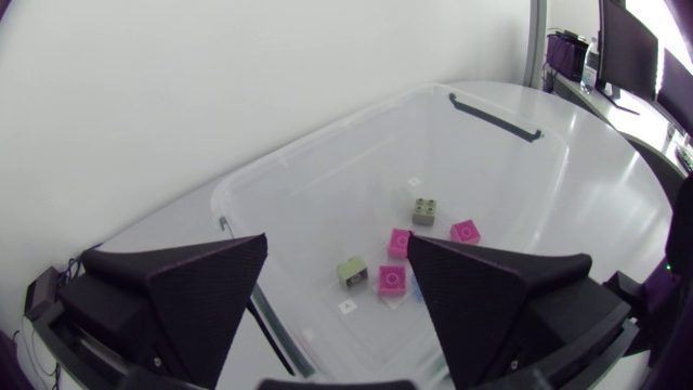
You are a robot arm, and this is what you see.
Who is nearer to the camera, the surface at (135, 177) or the surface at (308, 174)?
Options: the surface at (135, 177) | the surface at (308, 174)
-> the surface at (308, 174)
Can you tell me whether the surface at (182, 319) or the surface at (442, 310) is closer to the camera?
Options: the surface at (182, 319) | the surface at (442, 310)
-> the surface at (182, 319)
Of the surface at (541, 146) and the surface at (349, 37), which sits deeper in the scene?
Options: the surface at (541, 146) | the surface at (349, 37)
-> the surface at (349, 37)
Depth estimate for the surface at (389, 302), please.
Options: 0.170 m | 0.113 m | 0.075 m | 0.255 m
-> 0.255 m
